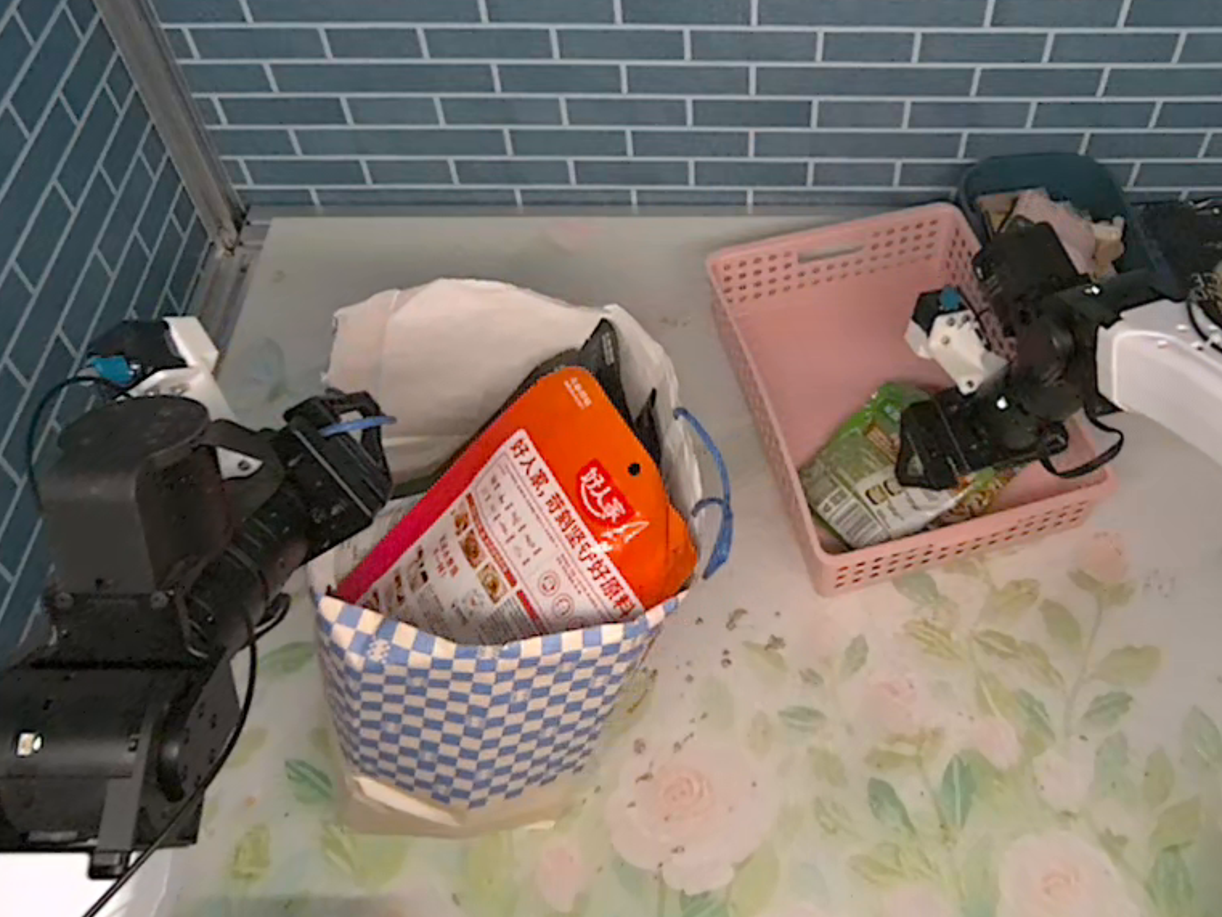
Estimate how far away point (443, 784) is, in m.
0.725
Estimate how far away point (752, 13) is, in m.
1.090
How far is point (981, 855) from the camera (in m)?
0.833
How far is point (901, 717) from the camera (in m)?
0.901
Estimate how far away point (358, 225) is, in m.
1.236
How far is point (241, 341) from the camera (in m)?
1.134
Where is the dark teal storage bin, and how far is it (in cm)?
(1075, 175), 120.3 cm
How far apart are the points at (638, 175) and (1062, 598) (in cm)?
59.9
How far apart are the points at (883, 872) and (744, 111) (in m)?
0.695
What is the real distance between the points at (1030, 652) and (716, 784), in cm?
26.7
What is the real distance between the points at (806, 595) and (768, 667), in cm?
6.7
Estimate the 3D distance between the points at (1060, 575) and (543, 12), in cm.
67.3
